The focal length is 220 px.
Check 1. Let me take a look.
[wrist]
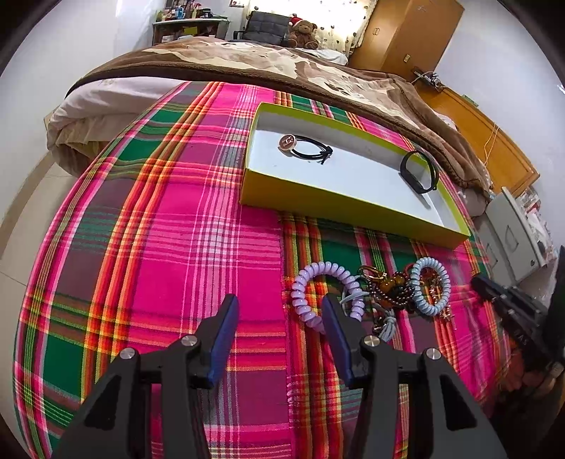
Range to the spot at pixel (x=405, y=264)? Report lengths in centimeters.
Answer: 18.2
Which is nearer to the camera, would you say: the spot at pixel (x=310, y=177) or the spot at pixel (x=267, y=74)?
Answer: spot at pixel (x=310, y=177)
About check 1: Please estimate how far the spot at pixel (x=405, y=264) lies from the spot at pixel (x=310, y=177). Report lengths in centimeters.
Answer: 12.6
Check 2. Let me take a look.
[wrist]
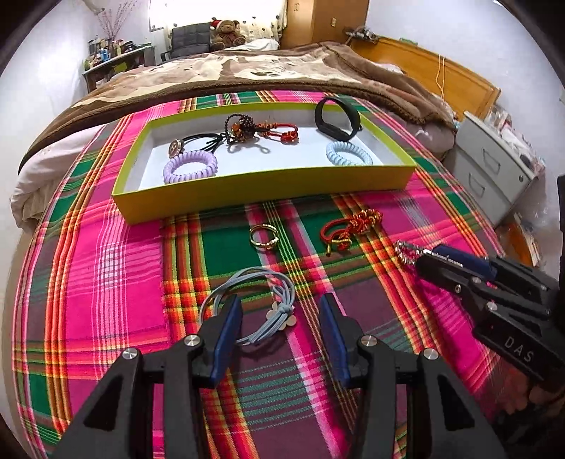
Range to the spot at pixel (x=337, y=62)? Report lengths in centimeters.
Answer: 105.1
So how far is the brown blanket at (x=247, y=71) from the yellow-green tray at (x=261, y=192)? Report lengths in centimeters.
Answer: 90.3
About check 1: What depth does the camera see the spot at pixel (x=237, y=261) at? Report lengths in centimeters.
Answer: 14.1
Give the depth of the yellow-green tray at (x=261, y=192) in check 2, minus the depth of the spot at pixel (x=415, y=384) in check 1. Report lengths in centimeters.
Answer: 10.5
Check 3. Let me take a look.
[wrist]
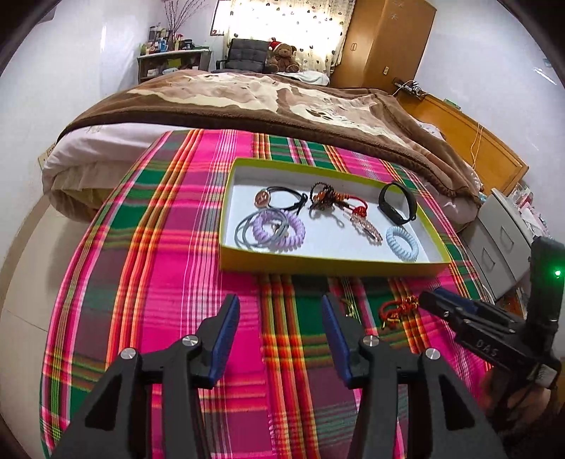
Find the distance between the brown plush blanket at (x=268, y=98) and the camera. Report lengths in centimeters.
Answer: 81.8
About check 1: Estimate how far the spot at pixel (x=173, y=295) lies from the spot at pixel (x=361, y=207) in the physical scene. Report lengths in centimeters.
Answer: 14.9
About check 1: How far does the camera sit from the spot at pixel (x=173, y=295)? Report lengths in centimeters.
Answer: 11.6
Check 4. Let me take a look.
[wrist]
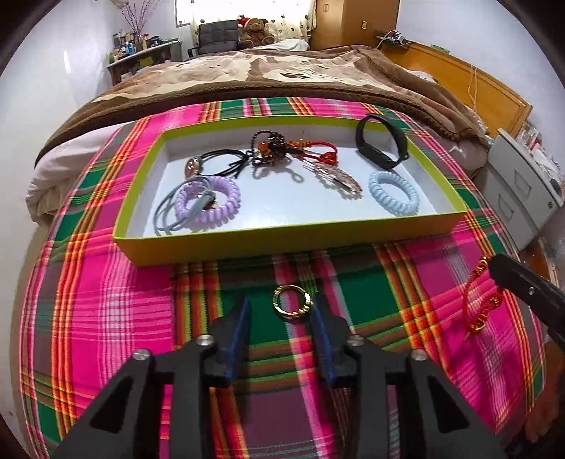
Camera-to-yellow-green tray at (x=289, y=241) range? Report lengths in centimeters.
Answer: 13.1
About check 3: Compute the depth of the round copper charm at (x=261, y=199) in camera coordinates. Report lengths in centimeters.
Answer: 24.4
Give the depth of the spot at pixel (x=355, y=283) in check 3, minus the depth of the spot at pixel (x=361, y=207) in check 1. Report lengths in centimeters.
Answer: 4.5
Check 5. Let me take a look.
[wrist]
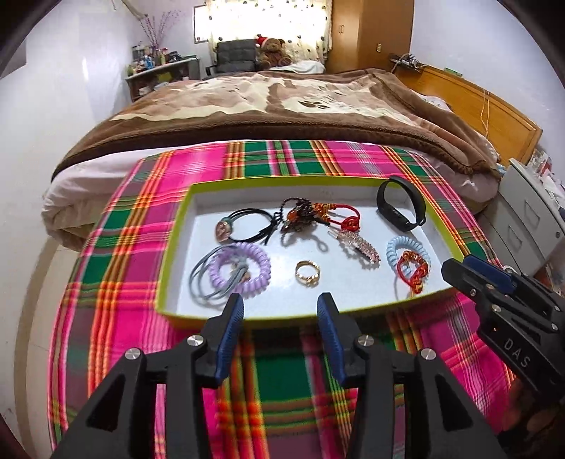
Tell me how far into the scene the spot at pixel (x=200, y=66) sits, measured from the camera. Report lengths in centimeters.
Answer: 165.1
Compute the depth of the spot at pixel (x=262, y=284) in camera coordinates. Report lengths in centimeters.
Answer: 17.6
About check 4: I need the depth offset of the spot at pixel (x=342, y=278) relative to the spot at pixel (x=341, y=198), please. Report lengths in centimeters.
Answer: -3.9
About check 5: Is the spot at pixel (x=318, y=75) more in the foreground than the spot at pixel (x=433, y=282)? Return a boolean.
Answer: False
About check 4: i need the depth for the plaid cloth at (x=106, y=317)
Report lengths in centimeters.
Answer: 10.9
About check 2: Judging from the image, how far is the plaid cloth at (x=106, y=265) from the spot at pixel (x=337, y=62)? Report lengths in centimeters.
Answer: 163.3
